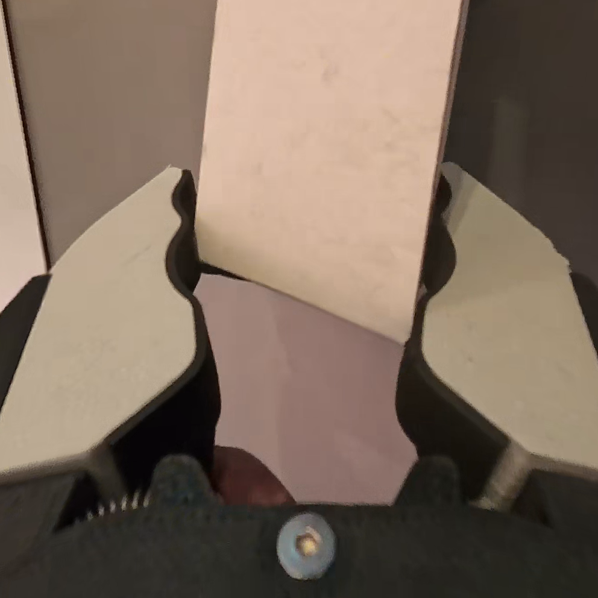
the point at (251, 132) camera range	9 cm
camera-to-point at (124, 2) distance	22 cm
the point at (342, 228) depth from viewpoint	9 cm
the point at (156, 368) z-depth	8 cm
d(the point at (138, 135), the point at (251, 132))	17 cm
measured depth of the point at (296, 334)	24 cm
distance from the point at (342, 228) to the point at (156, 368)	4 cm
